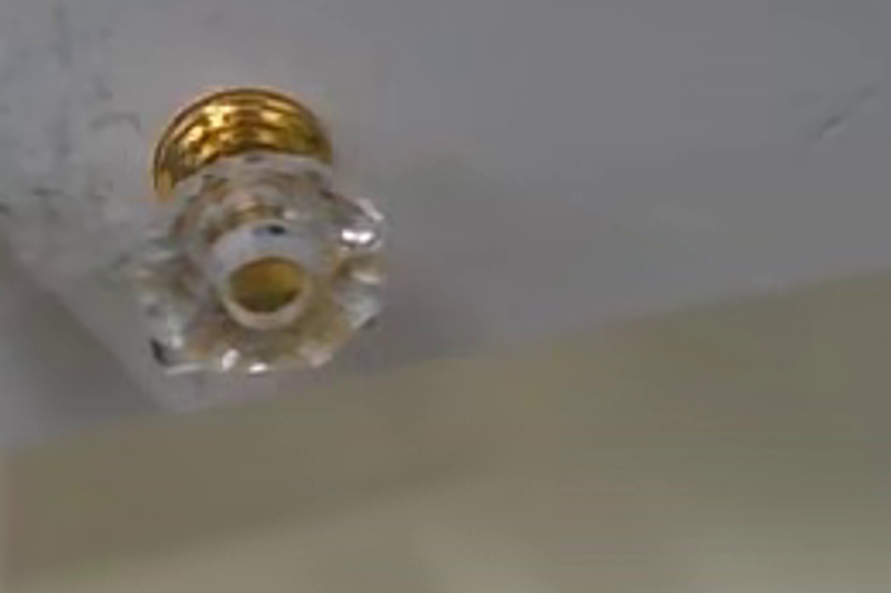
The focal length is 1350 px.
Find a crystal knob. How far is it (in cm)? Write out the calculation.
Location: (258, 275)
Opposite edges: (260, 94), (260, 371)
Apparent size = 371 - 94 = 277 px
True size ≈ 2.2 cm
Depth = focal length × true size / apparent size = 1350 × 2.2 / 277 = 10.7 cm
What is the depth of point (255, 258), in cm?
10.0
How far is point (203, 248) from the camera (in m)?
0.103
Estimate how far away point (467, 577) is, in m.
0.188
